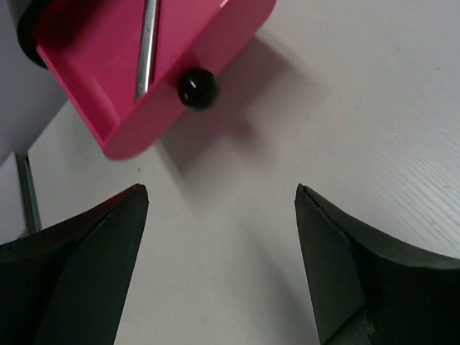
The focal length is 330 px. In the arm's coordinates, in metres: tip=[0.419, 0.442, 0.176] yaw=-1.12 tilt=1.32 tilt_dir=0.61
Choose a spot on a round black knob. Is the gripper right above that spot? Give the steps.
Round black knob: pixel (198, 87)
Where the gripper would land: (324, 236)
Offset right in the image ~ -0.041 m
Offset up in the image ~ 0.089 m
Image right, in the arm's axes = (cos(yaw), sin(yaw)) = (cos(-1.12), sin(-1.12)) = (0.436, -0.900)
Image up, in the arm's axes = (-sin(yaw), cos(yaw)) = (0.900, 0.436)
Move = offset right * image right + offset up * image up = -0.041 * (0.436, -0.900) + 0.089 * (0.900, 0.436) = (0.062, 0.076) m
Target = tip + move = (0.419, 0.442) + (0.062, 0.076) = (0.481, 0.518) m
Distance to move = sqrt(0.062**2 + 0.076**2) = 0.098 m
Lined up (within 0.02 m)? 0.098 >= 0.02, so no
